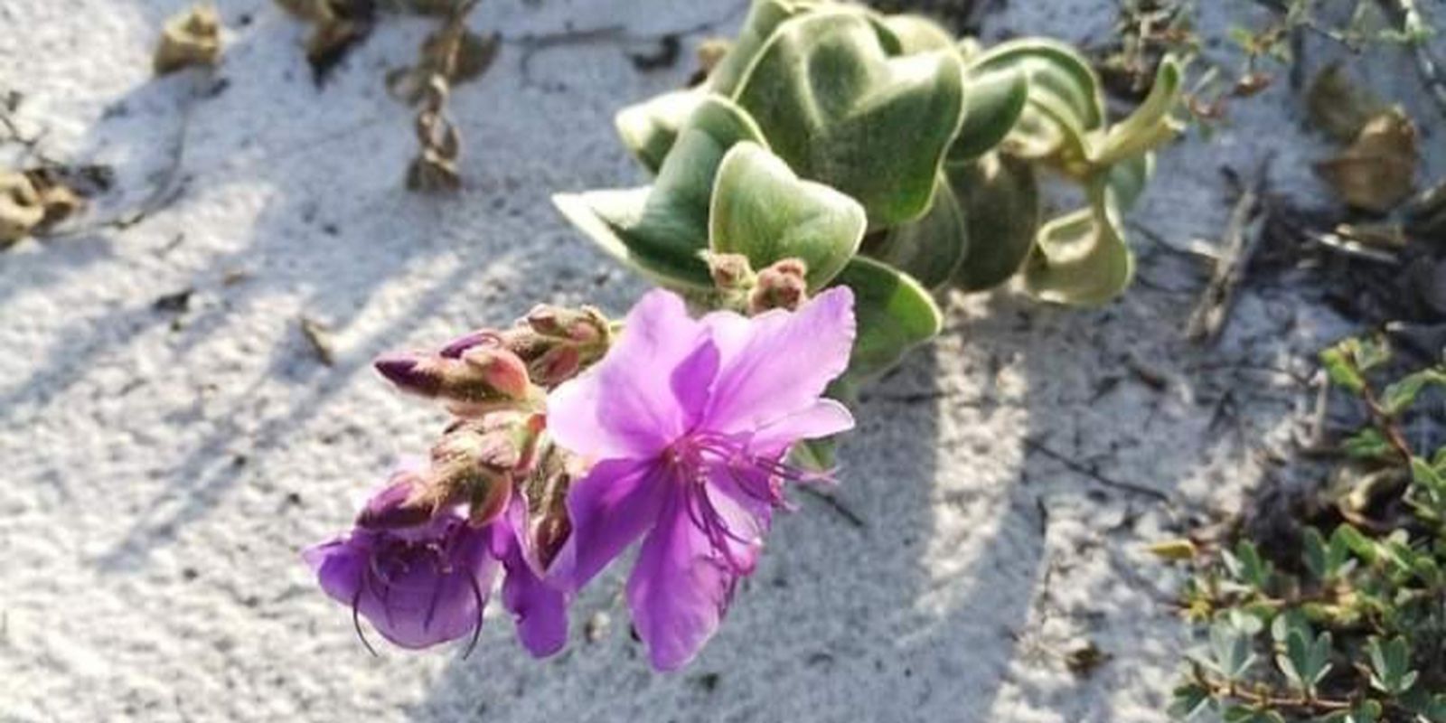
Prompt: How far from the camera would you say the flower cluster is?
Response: Roughly 44.9 cm from the viewpoint.

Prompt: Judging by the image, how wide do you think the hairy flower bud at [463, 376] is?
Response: It measures about 1.0 cm.

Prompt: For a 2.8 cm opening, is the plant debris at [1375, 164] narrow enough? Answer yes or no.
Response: yes

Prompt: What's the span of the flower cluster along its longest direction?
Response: Best guess, 8.8 cm.

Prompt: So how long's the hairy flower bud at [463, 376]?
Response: It's 2.4 cm long.

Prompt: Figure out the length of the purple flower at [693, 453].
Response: I'd say 5.7 cm.

